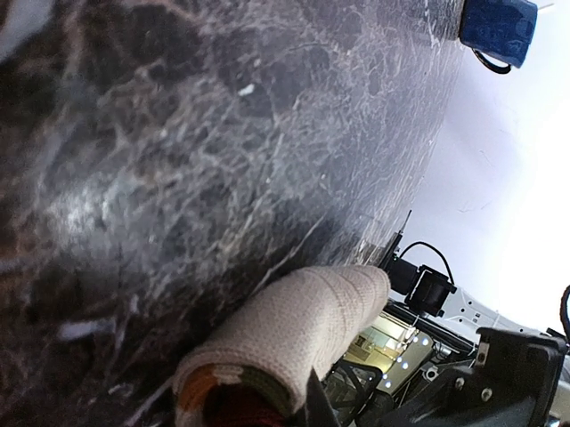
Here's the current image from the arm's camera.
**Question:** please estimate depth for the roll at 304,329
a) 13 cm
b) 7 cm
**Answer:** b

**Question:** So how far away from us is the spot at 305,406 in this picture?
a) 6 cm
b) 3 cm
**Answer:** a

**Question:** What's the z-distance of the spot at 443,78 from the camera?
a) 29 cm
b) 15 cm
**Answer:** a

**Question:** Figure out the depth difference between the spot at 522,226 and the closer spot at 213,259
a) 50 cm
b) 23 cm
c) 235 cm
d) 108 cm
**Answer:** a

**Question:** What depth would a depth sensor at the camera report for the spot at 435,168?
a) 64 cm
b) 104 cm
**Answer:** a

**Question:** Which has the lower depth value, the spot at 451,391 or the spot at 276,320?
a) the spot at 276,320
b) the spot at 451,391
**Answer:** a

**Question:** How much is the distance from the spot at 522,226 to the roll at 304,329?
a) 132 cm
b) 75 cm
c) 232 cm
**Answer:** b

